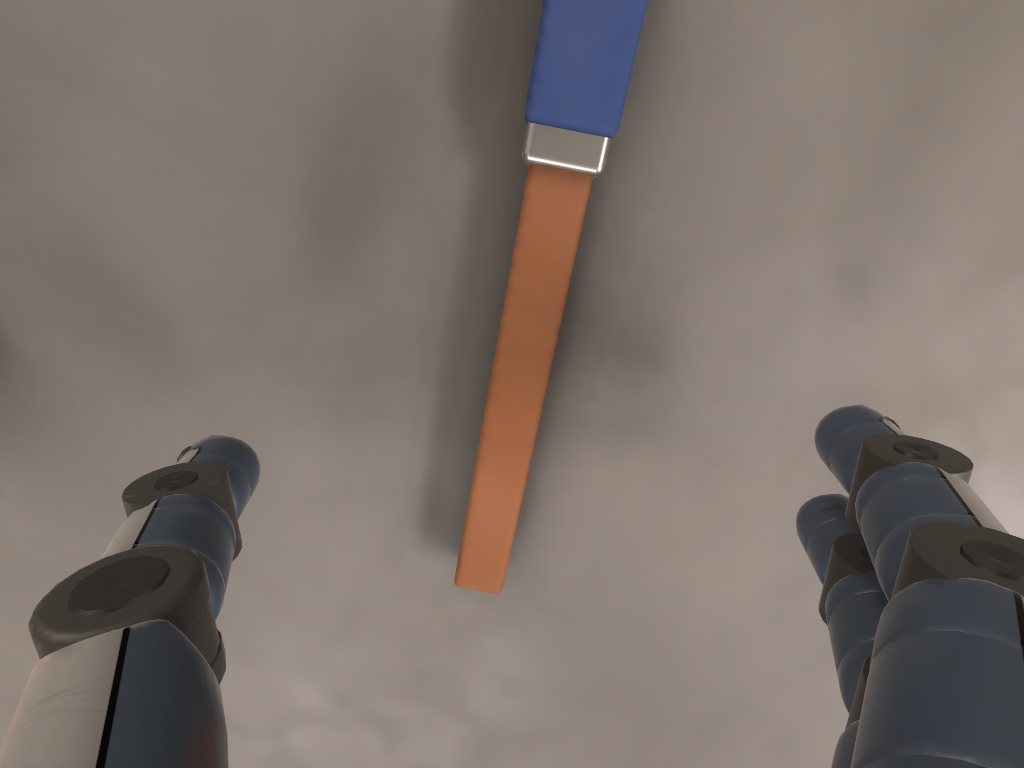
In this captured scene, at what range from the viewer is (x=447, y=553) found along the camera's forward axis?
0.183m

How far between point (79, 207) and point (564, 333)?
5.79 inches

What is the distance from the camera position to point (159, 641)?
0.215ft

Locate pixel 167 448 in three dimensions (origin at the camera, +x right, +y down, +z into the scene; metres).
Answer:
(-0.117, 0.022, 0.176)

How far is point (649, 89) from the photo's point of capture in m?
0.134

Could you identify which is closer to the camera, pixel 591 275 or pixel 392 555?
pixel 591 275

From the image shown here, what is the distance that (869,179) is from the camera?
0.137 meters

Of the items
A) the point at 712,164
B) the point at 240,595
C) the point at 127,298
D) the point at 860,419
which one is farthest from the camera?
the point at 240,595

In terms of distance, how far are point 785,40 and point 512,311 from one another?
0.312 ft

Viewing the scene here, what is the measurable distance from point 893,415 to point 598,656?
0.129 m

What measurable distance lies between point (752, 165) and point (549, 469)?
10.6 centimetres

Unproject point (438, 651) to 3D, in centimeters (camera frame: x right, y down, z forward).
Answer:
(-2.8, 10.2, 19.7)

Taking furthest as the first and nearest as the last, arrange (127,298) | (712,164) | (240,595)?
(240,595)
(127,298)
(712,164)

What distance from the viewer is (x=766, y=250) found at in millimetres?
145

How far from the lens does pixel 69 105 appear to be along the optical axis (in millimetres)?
143

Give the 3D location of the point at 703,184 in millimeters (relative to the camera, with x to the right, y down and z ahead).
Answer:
(52, -54, 140)

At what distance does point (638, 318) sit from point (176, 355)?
0.145m

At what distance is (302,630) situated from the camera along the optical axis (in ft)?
0.648

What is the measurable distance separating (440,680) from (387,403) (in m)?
0.115

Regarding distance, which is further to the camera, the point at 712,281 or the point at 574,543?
the point at 574,543

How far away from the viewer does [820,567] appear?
11.0cm

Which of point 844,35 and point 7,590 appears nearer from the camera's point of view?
point 844,35

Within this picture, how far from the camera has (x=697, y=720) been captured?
200mm
